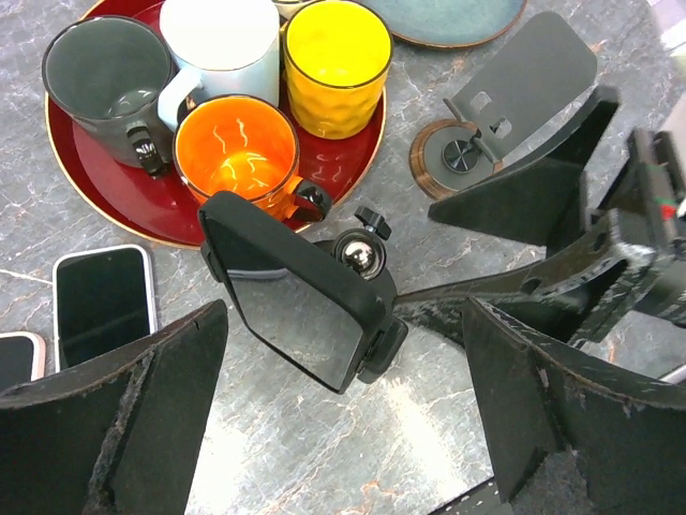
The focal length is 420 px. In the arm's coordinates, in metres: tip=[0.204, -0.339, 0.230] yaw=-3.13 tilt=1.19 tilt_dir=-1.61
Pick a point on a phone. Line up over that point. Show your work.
Phone: at (103, 295)
Spot straight below the gripper: (344, 311)
Gap right in the image: about -0.173 m
Gap up in the image: about 0.047 m
Image right, in the arm's axes = (cos(yaw), sin(yaw)) = (cos(-3.13), sin(-3.13)) = (-1.000, -0.012)
Image up, in the arm's axes = (-sin(yaw), cos(yaw)) = (0.012, -1.000)
Move = gap right * image right + gap up * image up = -0.173 * (-1.000, -0.012) + 0.047 * (0.012, -1.000) = (0.174, -0.045) m
Goal = tip + move = (0.204, -0.339) + (0.174, -0.045) = (0.378, -0.384) m
Length of the move = sqrt(0.174^2 + (-0.045)^2) = 0.180 m
Lined up before moving (within 0.02 m)? 0.180 >= 0.02, so no
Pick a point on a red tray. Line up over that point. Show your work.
Red tray: at (158, 209)
Spot straight below the gripper: (344, 311)
Gap right in the image: about -0.142 m
Gap up in the image: about 0.126 m
Image right, in the arm's axes = (cos(yaw), sin(yaw)) = (cos(-3.13), sin(-3.13)) = (-1.000, -0.012)
Image up, in the arm's axes = (-sin(yaw), cos(yaw)) = (0.012, -1.000)
Move = gap right * image right + gap up * image up = -0.142 * (-1.000, -0.012) + 0.126 * (0.012, -1.000) = (0.144, -0.124) m
Goal = tip + move = (0.204, -0.339) + (0.144, -0.124) = (0.348, -0.463) m
Length of the move = sqrt(0.144^2 + (-0.124)^2) = 0.190 m
Lined up before moving (within 0.02 m)? 0.190 >= 0.02, so no
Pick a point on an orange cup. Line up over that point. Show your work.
Orange cup: at (234, 144)
Spot straight below the gripper: (344, 311)
Gap right in the image: about -0.076 m
Gap up in the image: about 0.176 m
Image right, in the arm's axes = (cos(yaw), sin(yaw)) = (cos(-3.13), sin(-3.13)) = (-1.000, -0.012)
Image up, in the arm's axes = (-sin(yaw), cos(yaw)) = (0.012, -1.000)
Move = gap right * image right + gap up * image up = -0.076 * (-1.000, -0.012) + 0.176 * (0.012, -1.000) = (0.078, -0.175) m
Goal = tip + move = (0.204, -0.339) + (0.078, -0.175) = (0.282, -0.514) m
Length of the move = sqrt(0.078^2 + (-0.175)^2) = 0.192 m
Lined up before moving (within 0.02 m)? 0.192 >= 0.02, so no
